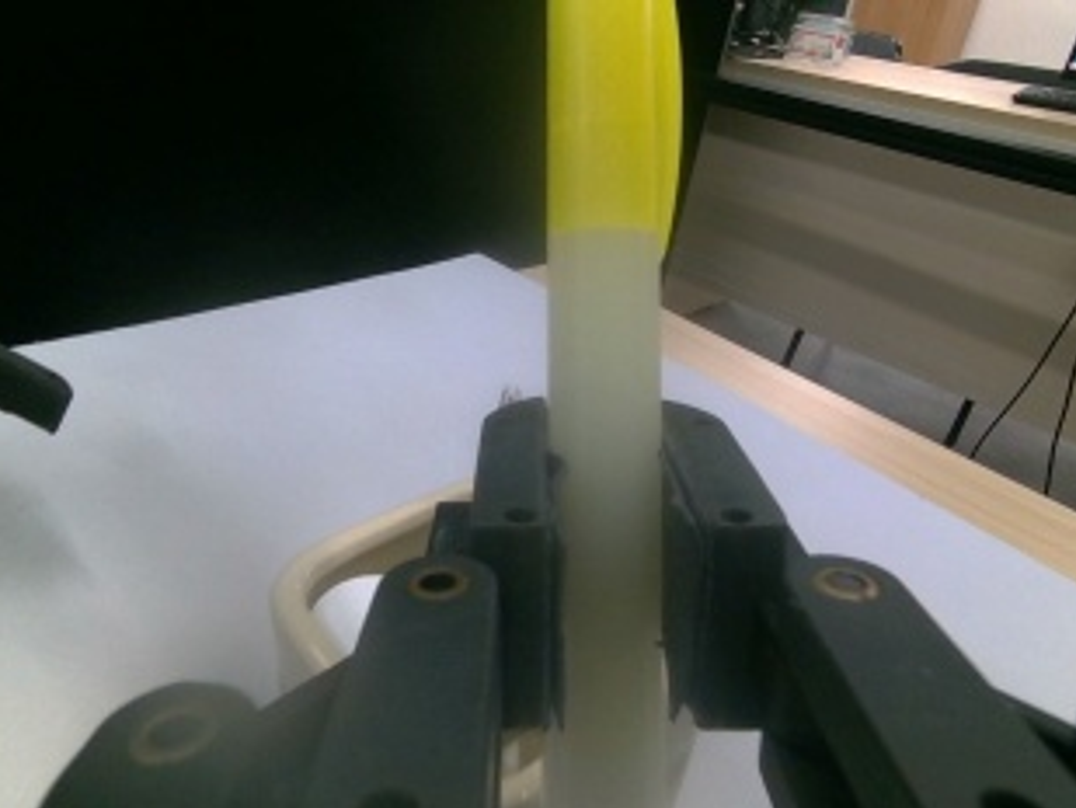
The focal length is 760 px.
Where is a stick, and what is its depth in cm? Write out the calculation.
Position in the image: (607, 315)
Opposite edges: (550, 417), (661, 418)
Size in pixels = sqrt((661 - 550)**2 + (418 - 417)**2) = 111 px
Physical size ~ 1.3 cm
Distance = focal length * physical size / size in pixels = 760 * 1.3 / 111 = 8.9 cm
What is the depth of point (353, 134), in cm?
79.6
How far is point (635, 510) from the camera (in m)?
0.088
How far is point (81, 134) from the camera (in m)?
0.650
